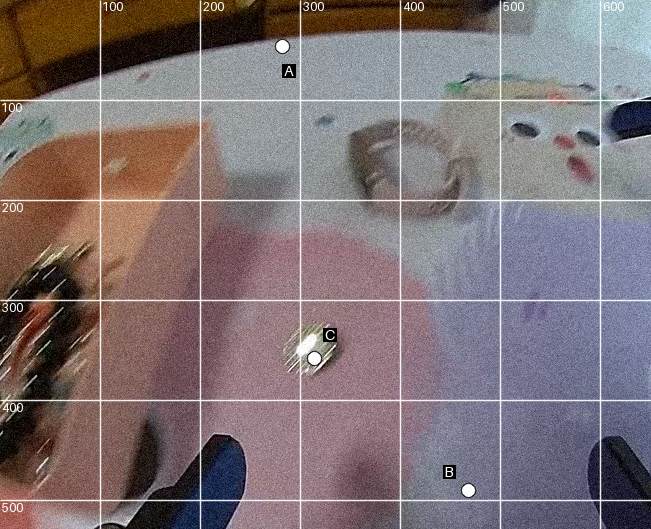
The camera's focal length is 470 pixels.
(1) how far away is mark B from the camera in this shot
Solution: around 0.144m
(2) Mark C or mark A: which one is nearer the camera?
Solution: mark C
